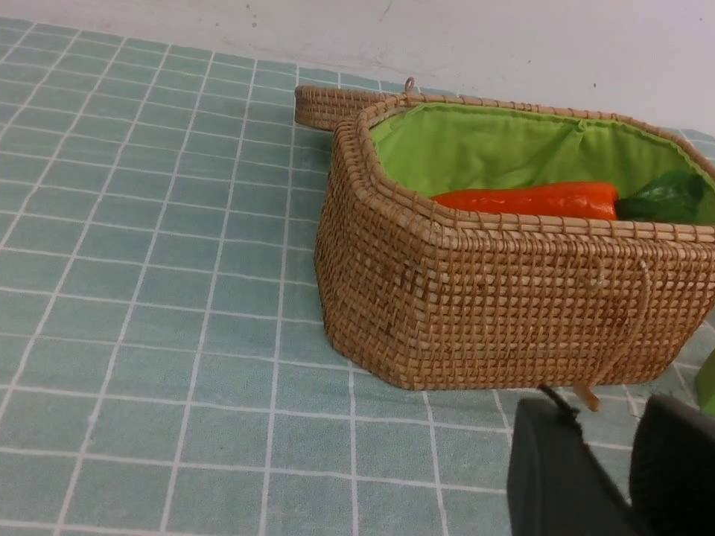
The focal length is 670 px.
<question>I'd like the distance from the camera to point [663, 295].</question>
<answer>409mm</answer>
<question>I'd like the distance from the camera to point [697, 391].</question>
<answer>477mm</answer>
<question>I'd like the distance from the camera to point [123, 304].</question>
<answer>438mm</answer>
